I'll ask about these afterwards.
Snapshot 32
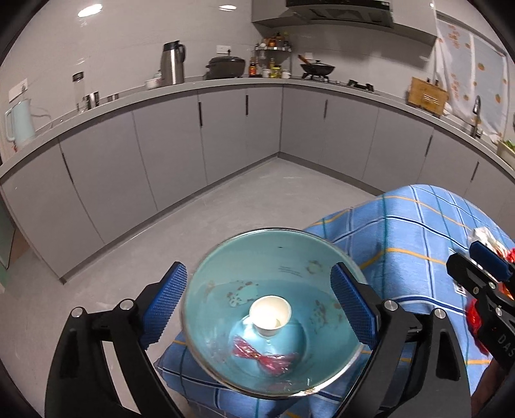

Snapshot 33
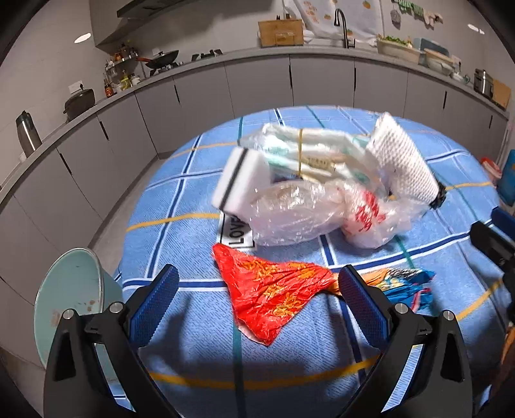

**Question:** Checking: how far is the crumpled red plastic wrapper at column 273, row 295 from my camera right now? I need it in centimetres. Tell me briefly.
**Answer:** Around 11.6 cm.

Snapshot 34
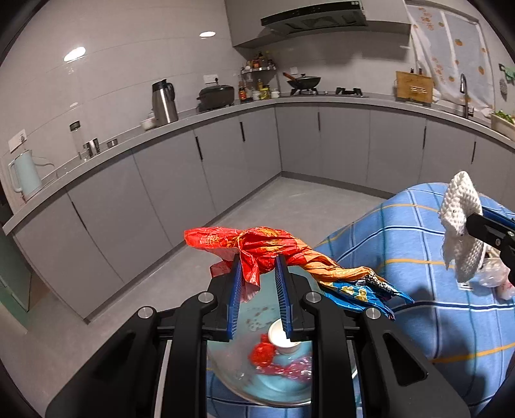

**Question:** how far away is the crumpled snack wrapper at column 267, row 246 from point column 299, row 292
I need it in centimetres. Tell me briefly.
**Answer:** Straight line: 4.4 cm.

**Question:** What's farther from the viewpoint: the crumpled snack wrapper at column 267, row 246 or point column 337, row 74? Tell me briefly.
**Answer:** It would be point column 337, row 74.

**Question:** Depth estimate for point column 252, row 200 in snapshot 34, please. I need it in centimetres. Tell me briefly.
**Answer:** Somewhere near 167.6 cm.

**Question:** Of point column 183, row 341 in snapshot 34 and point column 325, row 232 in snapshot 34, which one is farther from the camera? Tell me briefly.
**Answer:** Probably point column 325, row 232 in snapshot 34.

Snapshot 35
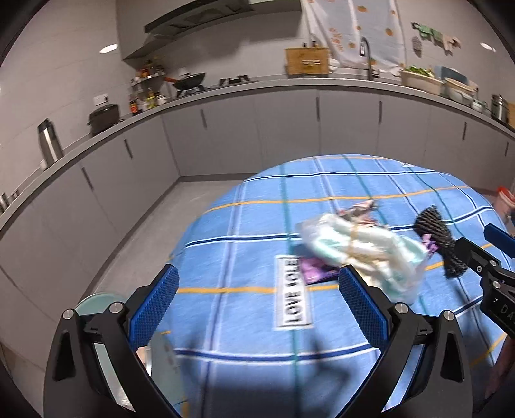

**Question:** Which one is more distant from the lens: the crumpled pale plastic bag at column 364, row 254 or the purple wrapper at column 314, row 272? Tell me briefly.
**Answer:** It's the purple wrapper.

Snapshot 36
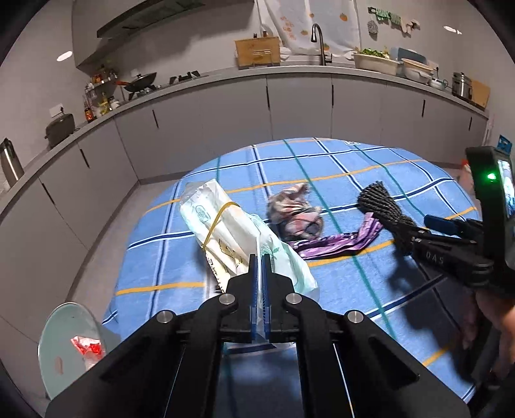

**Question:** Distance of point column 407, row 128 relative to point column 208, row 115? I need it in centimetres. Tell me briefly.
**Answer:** 152.2 cm or so.

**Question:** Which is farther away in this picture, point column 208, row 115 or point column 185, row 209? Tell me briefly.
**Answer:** Point column 208, row 115 is farther.

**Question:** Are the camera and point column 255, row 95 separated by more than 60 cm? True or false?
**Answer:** True

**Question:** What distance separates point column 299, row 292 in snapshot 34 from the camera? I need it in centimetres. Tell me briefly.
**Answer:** 8.5 cm from the camera.

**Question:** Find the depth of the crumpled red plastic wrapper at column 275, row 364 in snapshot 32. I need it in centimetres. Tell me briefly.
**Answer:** It's 28.3 cm away.

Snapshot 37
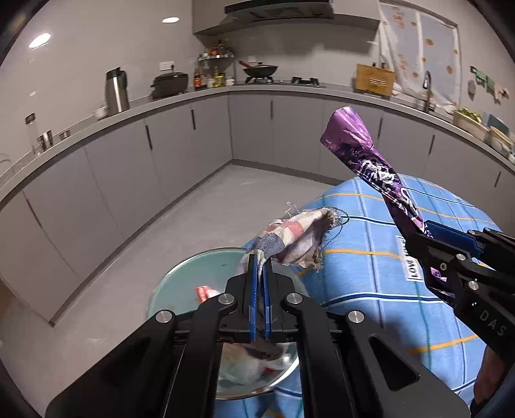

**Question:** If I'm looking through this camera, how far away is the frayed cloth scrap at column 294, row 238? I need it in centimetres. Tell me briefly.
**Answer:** Somewhere near 12.2 cm.

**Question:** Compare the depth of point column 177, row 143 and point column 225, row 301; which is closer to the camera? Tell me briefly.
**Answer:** That would be point column 225, row 301.

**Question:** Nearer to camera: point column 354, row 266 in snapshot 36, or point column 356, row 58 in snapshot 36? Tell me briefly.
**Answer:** Point column 354, row 266 in snapshot 36 is nearer.

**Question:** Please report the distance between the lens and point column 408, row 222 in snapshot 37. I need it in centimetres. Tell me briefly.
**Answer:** Around 11.1 cm.

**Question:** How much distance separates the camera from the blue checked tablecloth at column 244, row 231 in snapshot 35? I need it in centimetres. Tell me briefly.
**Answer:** Close to 28.1 cm.

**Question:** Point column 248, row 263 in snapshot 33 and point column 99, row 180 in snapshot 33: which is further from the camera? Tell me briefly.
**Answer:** My answer is point column 99, row 180 in snapshot 33.

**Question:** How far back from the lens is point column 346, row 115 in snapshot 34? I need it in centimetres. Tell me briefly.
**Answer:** Estimated at 124.3 cm.

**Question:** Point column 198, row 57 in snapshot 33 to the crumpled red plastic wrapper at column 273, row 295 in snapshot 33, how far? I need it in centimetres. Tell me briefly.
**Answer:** Somewhere around 175.1 cm.

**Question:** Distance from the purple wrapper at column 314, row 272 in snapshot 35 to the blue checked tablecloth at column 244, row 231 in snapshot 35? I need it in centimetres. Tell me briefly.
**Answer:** It's about 11.6 cm.

